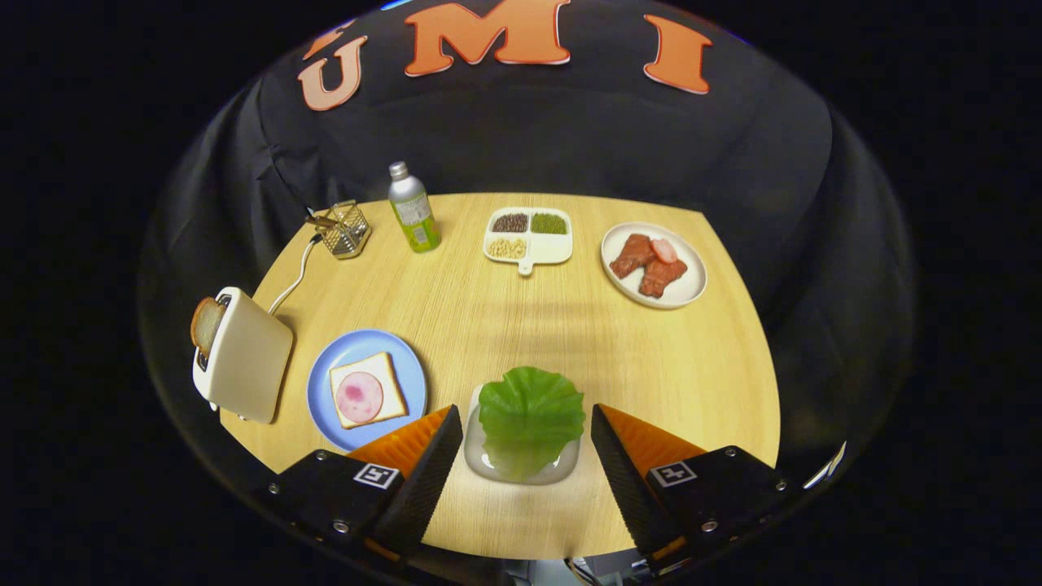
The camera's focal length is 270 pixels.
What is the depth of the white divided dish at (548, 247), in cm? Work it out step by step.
Real span ≈ 16.2 cm
Edges: (483, 241), (572, 241)
Apparent span = 572 - 483 = 89 px
Distance from the camera = focal length * real span / apparent span = 270 * 16.2 / 89 = 49.1 cm
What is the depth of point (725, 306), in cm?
38.4
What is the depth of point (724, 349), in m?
0.34
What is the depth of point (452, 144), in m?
0.52
